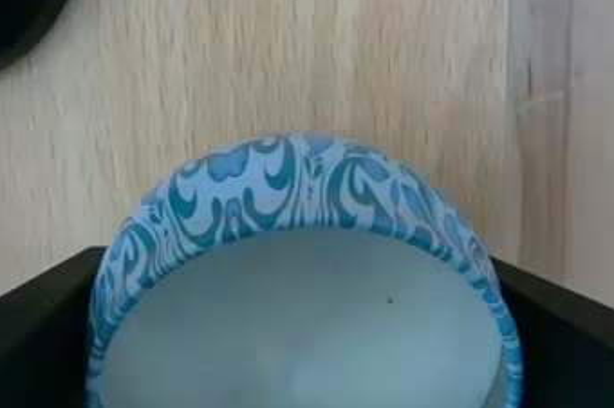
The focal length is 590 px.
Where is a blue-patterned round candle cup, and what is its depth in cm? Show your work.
Location: (306, 363)
Endpoints: (91, 312), (508, 312)
Size in pixels = 508 - 91 = 417 px
Actual size ≈ 5.4 cm
Depth = focal length · actual size / size in pixels = 590 · 5.4 / 417 = 7.6 cm
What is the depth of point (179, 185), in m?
0.078
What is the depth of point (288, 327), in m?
0.082
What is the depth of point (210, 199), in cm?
7.2
